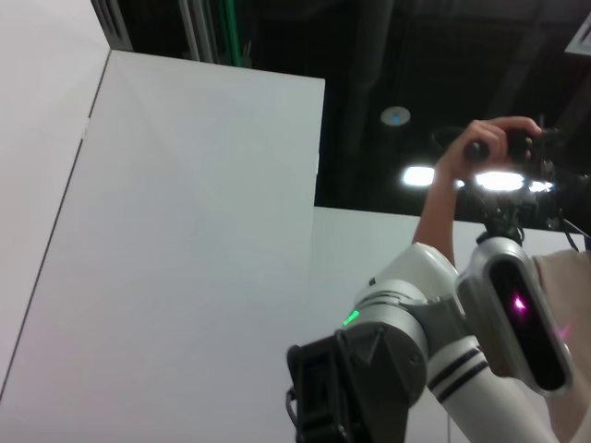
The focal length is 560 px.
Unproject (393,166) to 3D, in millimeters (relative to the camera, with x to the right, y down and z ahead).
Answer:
(733, -409, 3954)

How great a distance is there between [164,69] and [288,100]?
22.0 centimetres

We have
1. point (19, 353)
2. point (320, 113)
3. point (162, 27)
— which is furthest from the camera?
point (162, 27)

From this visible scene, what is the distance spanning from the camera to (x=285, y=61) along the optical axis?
3.116 metres

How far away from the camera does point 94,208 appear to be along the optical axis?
874 mm

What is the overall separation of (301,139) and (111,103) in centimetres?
32.2

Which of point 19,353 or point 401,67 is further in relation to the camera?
point 401,67

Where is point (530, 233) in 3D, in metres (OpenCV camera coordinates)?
(0.631, 0.024, 1.486)

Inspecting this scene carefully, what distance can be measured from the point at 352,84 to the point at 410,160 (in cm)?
90.8

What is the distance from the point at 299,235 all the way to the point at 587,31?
2755 millimetres

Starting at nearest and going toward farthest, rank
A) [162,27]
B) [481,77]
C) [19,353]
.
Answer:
[19,353], [162,27], [481,77]

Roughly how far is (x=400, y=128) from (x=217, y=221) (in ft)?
9.889

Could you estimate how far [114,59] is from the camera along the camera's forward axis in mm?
972

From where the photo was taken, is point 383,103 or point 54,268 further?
point 383,103

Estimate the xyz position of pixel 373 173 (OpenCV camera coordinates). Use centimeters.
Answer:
(58.5, -35.4, 391.1)

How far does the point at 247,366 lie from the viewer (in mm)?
827

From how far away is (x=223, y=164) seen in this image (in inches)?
36.64

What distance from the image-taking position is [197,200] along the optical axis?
2.964 feet

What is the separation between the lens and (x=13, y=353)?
2.592 feet

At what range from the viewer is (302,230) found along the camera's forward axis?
0.908m

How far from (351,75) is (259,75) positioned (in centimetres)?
230.9

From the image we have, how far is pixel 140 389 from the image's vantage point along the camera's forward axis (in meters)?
0.797
